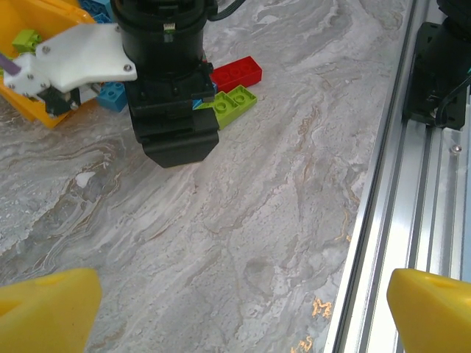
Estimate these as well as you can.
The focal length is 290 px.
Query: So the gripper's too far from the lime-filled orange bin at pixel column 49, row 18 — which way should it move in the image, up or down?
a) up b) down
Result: a
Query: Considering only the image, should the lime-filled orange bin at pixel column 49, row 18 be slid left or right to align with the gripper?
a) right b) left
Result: a
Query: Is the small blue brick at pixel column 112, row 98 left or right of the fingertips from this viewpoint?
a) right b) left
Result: b
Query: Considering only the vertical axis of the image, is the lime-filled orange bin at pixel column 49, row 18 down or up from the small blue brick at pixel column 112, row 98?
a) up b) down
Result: a
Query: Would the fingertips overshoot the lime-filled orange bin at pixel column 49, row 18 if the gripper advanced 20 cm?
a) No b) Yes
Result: a
